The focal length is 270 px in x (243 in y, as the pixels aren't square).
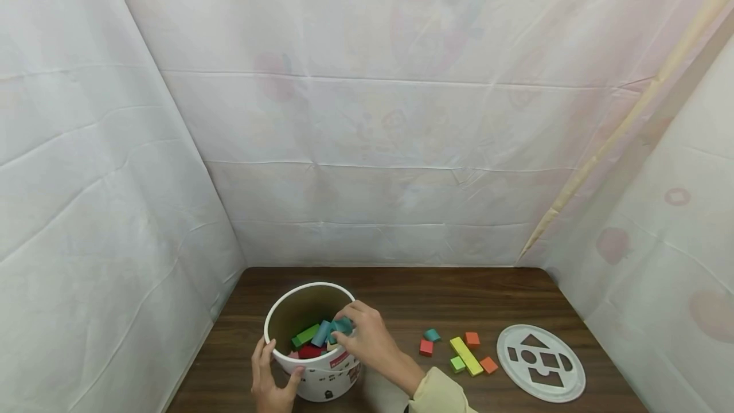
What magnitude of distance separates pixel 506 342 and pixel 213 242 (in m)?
0.78

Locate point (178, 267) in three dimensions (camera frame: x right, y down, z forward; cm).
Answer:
(-40.8, 14.6, 57.0)

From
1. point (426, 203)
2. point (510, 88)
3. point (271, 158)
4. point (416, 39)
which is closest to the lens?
point (416, 39)

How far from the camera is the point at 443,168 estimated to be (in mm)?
613

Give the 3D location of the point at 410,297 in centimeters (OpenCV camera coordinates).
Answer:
(11.8, 28.9, 75.6)

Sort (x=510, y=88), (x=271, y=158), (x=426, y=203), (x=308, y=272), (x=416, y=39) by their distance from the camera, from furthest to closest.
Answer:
(x=308, y=272) > (x=426, y=203) > (x=271, y=158) > (x=510, y=88) > (x=416, y=39)

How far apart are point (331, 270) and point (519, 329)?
54.1 cm

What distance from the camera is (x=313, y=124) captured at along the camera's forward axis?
0.54 metres

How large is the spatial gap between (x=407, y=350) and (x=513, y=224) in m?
0.46

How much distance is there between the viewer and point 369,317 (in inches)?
16.26

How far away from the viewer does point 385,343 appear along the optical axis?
393 mm

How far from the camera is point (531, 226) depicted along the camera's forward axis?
0.75 m

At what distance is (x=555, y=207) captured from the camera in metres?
0.70

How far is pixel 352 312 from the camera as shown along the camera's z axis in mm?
425

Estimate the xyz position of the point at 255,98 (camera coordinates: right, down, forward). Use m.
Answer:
(-0.216, -0.226, 0.506)

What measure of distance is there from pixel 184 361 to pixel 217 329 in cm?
10.0

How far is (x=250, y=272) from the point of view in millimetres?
843

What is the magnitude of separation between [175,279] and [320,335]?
342 mm

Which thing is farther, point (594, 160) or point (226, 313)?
point (226, 313)

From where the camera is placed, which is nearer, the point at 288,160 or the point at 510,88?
the point at 510,88

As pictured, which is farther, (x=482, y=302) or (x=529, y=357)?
(x=482, y=302)

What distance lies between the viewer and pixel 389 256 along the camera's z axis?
816mm

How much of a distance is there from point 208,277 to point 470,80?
79.6 cm
